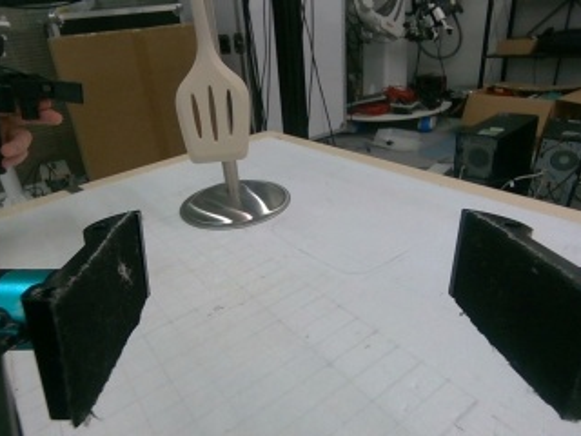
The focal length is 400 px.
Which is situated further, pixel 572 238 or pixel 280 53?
pixel 280 53

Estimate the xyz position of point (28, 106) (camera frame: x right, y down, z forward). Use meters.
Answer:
(-0.297, -0.126, 0.420)

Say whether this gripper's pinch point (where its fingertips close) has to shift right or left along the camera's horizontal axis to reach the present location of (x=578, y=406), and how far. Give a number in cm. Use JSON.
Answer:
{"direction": "right", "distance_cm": 4.7}

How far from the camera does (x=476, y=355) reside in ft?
0.910

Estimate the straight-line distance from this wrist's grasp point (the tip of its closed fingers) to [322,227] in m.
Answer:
0.340

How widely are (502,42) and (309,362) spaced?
3277 millimetres

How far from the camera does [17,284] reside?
6.7 centimetres

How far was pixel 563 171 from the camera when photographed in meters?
1.542

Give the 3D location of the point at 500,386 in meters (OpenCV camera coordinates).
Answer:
(0.129, 0.104, 0.255)

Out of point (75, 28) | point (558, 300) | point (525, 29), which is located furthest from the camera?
point (525, 29)

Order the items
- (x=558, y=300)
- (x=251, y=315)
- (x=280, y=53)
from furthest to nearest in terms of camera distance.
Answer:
1. (x=280, y=53)
2. (x=251, y=315)
3. (x=558, y=300)

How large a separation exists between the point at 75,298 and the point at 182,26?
83.87 inches

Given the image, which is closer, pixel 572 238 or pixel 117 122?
pixel 572 238

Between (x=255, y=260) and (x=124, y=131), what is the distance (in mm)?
1760

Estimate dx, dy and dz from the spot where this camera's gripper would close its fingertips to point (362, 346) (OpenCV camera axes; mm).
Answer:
(52, 86, 177)

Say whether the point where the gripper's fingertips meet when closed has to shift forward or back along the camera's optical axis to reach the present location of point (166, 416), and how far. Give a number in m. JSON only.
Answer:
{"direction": "forward", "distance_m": 0.133}

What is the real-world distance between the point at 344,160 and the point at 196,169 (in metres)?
0.247

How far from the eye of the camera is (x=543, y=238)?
0.398 m

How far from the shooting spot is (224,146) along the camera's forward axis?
0.428 meters

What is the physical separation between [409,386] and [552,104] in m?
2.503

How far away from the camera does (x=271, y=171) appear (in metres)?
0.630

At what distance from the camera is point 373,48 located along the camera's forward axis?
10.231 ft

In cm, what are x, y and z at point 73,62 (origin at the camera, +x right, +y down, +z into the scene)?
(-97.8, -70.1, 169.3)

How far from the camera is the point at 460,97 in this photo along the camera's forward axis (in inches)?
125.05

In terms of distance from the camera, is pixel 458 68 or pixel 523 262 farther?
pixel 458 68

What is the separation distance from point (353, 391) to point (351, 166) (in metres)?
0.415

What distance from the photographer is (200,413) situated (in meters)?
0.247
